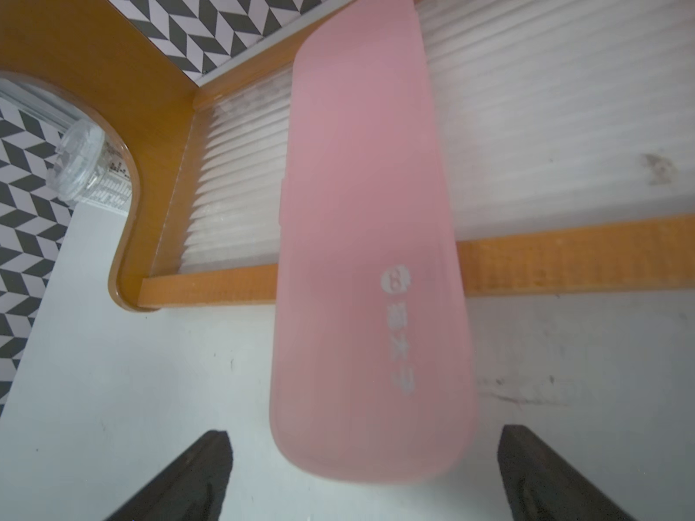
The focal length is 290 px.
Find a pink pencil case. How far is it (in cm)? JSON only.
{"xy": [363, 225], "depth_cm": 12.6}
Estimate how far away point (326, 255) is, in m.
0.130
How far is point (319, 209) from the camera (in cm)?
14.1
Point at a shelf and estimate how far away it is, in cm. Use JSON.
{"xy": [584, 256], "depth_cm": 9.2}
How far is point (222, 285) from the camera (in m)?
0.172
